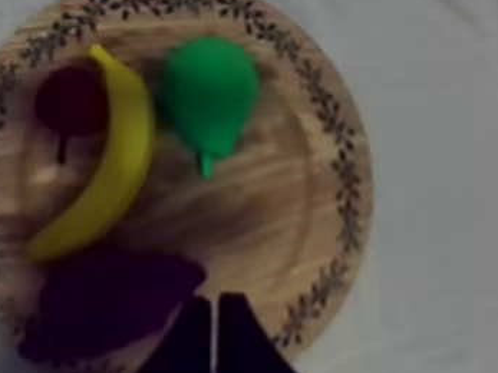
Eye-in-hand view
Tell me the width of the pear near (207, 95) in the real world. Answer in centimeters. Roughly 7.0 cm
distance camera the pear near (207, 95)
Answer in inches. Roughly 14.0 in
